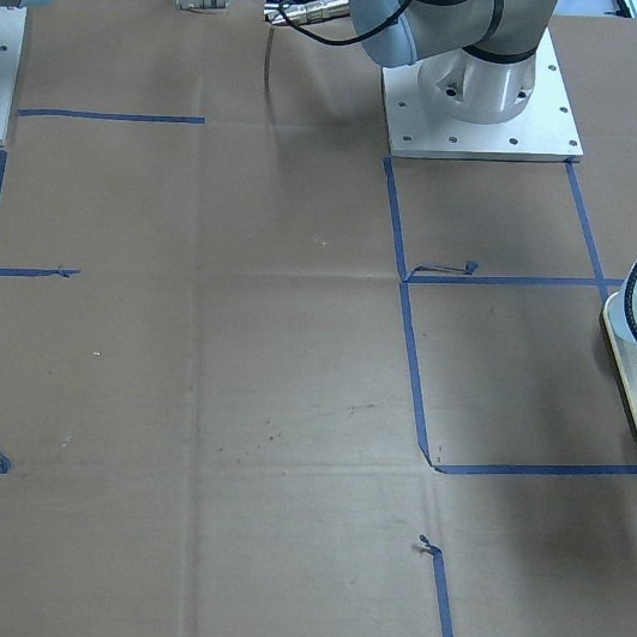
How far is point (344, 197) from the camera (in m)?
1.039
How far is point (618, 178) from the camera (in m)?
1.085
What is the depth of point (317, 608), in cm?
79.3
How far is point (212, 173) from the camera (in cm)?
104.7
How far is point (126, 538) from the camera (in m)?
0.808
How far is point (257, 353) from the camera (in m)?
0.924
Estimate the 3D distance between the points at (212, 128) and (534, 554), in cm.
64.6
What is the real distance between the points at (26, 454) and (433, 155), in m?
0.627
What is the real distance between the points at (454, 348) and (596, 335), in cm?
16.8
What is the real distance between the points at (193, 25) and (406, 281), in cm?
49.2
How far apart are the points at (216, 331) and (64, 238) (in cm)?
22.0
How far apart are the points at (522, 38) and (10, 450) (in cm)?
75.6
